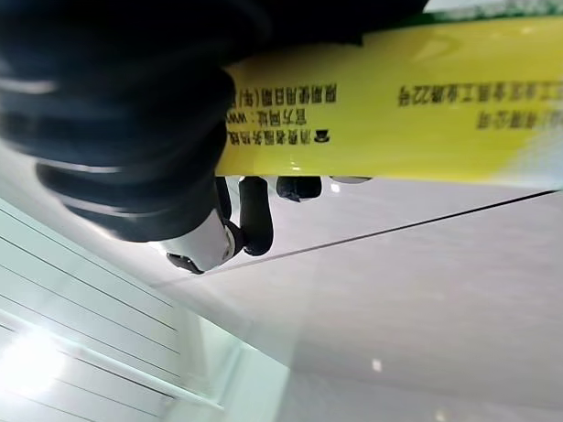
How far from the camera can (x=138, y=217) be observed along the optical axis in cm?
7.1

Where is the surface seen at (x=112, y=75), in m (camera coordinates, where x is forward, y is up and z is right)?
(0.050, 0.024, -0.030)

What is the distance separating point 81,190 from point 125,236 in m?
0.02

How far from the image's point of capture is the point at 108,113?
5.4 cm

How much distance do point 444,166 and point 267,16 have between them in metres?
0.06

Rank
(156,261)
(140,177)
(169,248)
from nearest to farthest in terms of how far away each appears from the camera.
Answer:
(140,177) < (169,248) < (156,261)

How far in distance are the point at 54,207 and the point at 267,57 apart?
4.078 ft

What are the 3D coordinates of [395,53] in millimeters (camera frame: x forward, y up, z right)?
(69, 36, 26)

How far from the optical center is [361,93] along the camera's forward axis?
71 millimetres

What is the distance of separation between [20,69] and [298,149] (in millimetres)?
60

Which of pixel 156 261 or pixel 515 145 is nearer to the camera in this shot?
pixel 515 145

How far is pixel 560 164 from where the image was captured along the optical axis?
75 millimetres

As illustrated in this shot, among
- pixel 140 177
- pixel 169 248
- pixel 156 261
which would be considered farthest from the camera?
pixel 156 261

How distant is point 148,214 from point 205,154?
21mm

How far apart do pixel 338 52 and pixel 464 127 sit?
0.111 ft

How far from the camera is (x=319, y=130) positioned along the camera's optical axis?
0.253 feet

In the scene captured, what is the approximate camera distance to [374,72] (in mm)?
69

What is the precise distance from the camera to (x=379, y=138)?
0.07 meters

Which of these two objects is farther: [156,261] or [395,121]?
[156,261]

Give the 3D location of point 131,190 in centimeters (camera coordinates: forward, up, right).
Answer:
(6.4, 0.5, -3.4)

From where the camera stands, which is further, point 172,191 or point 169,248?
point 169,248

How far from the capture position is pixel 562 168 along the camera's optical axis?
7.6 centimetres

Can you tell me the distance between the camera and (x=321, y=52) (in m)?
0.07
